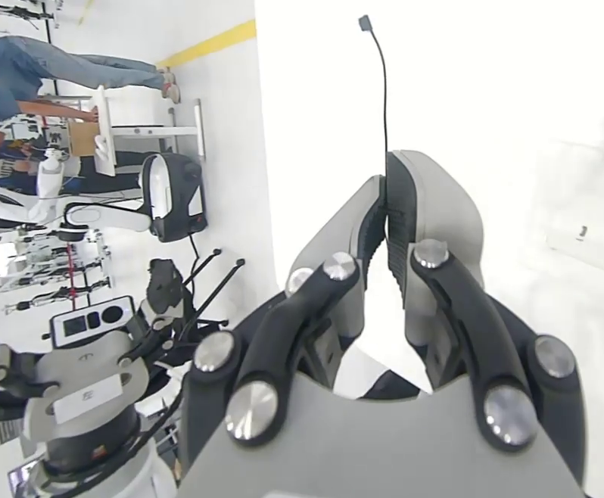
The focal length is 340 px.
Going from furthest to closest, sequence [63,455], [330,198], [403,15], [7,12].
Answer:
1. [7,12]
2. [330,198]
3. [63,455]
4. [403,15]

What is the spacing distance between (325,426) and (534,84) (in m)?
0.257

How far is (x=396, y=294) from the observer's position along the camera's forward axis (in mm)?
386

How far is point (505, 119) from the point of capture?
0.224 meters

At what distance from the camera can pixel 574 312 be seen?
0.748 feet

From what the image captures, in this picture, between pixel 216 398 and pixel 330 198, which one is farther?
pixel 330 198

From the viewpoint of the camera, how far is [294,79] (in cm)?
45.2

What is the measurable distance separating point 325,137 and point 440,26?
206mm

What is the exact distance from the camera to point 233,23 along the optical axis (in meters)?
1.935

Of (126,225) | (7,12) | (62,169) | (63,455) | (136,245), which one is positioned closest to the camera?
(63,455)

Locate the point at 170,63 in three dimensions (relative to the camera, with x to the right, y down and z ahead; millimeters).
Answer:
(-1116, -1609, 2976)

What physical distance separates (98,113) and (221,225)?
3.545 ft

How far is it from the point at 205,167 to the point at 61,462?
2.681 meters

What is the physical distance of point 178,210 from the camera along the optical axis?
2.863 m

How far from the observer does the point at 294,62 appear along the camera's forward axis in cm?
44.2

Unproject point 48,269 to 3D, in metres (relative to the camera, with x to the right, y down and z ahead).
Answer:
(-2.812, 0.123, 4.905)

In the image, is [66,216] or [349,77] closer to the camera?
[349,77]

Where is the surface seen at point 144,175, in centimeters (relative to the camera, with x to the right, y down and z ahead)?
(-120.4, -61.8, 298.1)

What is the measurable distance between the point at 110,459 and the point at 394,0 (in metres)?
0.461

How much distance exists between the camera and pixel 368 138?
360mm

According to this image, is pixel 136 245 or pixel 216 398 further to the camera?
pixel 136 245

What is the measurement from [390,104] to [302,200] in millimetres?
219

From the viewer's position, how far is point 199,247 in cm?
329.5
